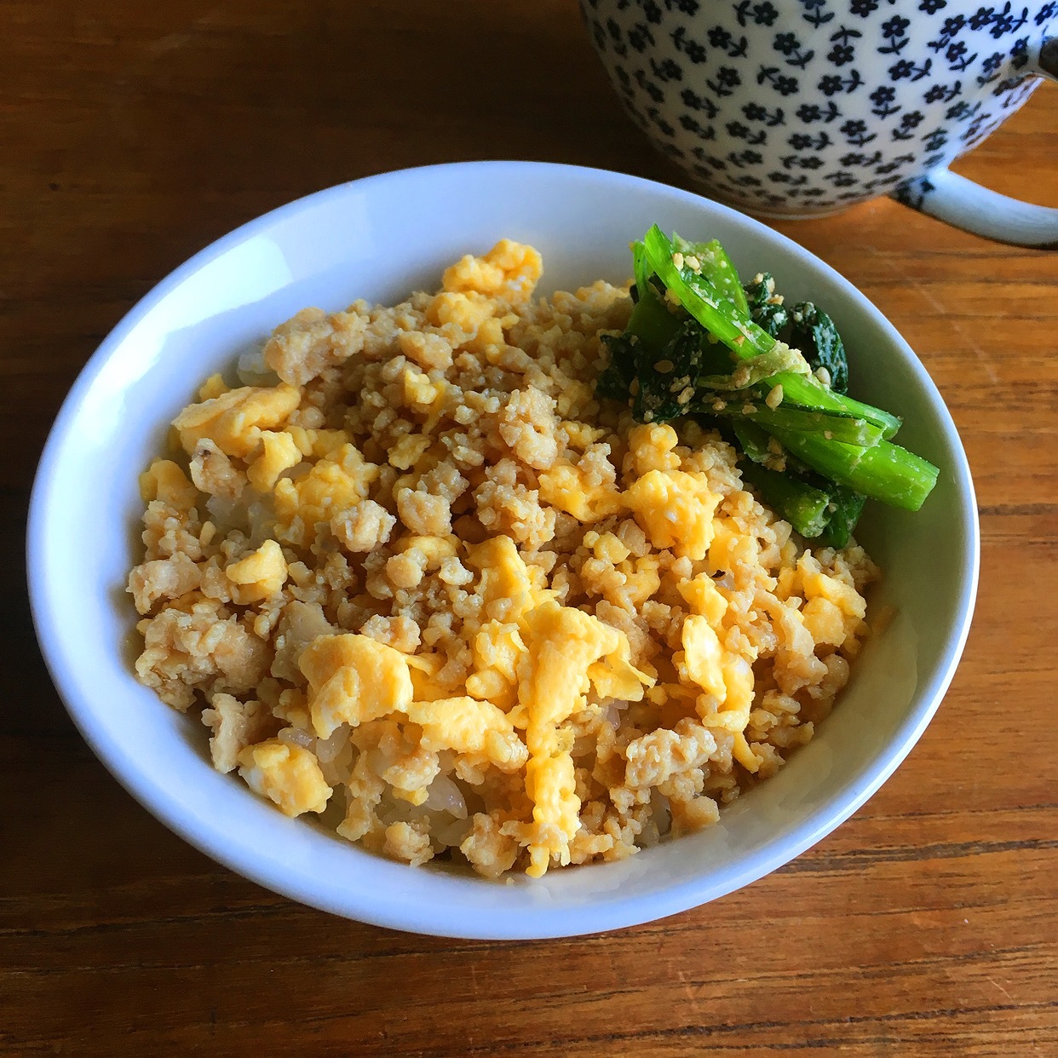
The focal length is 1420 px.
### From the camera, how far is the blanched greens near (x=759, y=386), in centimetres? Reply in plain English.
The depth of the blanched greens near (x=759, y=386) is 25.4cm.

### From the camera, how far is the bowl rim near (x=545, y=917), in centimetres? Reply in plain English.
The depth of the bowl rim near (x=545, y=917) is 22.1cm.

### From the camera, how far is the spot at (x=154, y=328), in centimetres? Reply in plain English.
The depth of the spot at (x=154, y=328) is 26.4cm.

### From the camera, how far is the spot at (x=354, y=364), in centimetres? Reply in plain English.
The depth of the spot at (x=354, y=364) is 27.3cm.

